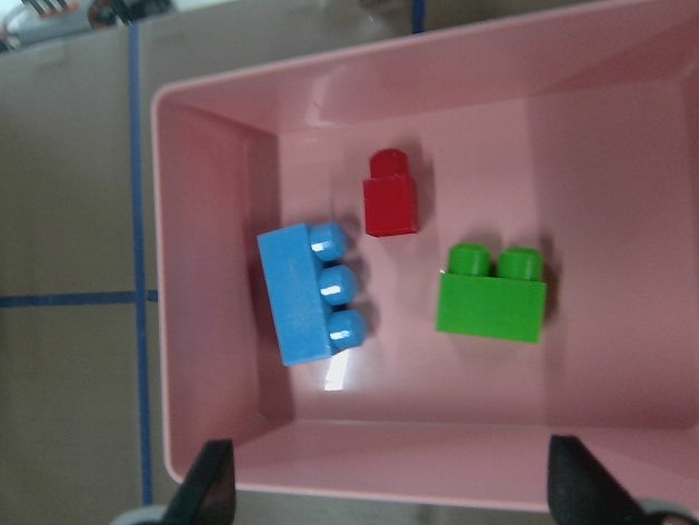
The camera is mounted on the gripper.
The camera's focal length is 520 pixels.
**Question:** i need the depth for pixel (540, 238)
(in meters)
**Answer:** Somewhere near 0.343 m.

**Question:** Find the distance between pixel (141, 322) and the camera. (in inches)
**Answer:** That's 17.3 in.

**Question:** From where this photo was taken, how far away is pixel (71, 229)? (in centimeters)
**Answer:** Somewhere near 46.2 cm.

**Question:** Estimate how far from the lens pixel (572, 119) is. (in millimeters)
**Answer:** 337 mm from the camera.

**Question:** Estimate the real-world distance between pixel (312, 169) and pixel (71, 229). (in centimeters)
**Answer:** Somewhere around 23.5 cm.

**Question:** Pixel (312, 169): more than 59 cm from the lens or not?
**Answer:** No

